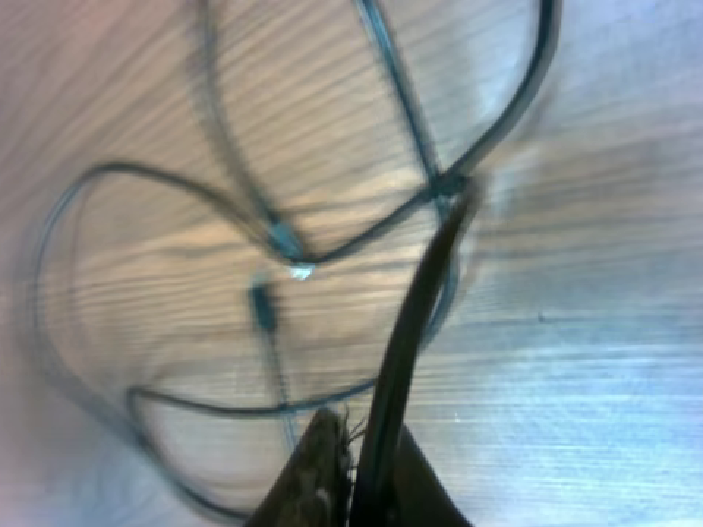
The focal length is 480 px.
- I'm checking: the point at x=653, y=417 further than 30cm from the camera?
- No
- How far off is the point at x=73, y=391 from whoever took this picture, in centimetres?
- 35.2cm
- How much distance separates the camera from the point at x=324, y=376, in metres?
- 0.245m
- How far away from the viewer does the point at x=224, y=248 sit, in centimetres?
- 25.2cm
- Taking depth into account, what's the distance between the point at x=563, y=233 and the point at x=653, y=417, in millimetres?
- 81mm
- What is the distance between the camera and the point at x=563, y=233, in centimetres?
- 17.6cm
